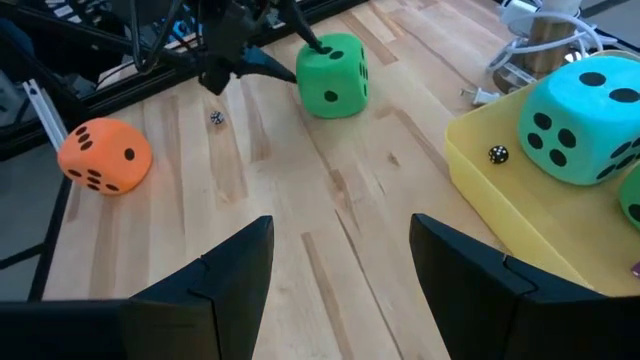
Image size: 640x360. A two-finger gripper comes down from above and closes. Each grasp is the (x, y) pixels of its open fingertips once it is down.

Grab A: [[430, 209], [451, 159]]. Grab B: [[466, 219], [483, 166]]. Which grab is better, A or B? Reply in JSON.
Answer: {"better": "B", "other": "off_balance"}

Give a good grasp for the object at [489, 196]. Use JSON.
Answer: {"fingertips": [[486, 251], [507, 186]]}

